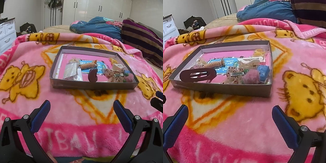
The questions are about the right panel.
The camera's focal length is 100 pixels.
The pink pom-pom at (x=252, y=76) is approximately 3 centimetres in width.
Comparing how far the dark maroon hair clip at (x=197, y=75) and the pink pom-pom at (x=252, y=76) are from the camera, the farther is the dark maroon hair clip.
